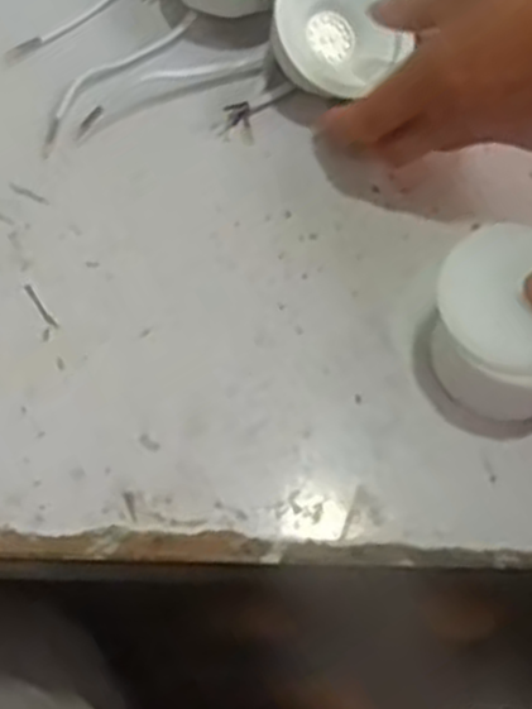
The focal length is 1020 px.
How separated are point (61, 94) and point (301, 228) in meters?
0.137

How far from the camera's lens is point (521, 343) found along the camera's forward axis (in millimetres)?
398

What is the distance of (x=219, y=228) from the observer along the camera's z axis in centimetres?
46.6

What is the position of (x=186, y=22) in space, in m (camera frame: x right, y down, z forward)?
(-0.040, -0.168, 0.501)

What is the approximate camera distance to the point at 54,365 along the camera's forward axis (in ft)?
1.440

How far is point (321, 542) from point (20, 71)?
0.269 meters

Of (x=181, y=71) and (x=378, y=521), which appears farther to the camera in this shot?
(x=181, y=71)

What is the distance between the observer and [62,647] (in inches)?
23.78

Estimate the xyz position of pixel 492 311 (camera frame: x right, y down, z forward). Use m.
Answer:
(0.088, -0.017, 0.400)

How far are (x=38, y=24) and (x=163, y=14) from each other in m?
0.064

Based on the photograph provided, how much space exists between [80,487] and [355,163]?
0.195m

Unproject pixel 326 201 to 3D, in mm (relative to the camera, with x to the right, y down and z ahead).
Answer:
(28, -71, 471)

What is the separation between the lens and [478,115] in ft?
1.350

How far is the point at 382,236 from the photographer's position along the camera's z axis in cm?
46.3

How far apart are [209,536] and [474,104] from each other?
20.4 centimetres

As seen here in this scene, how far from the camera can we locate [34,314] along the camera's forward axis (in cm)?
44.7

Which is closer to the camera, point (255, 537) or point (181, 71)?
point (255, 537)

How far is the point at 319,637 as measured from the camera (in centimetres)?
102.2

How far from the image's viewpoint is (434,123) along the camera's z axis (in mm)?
424

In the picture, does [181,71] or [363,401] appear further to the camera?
[181,71]

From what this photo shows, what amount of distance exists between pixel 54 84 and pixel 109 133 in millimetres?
41
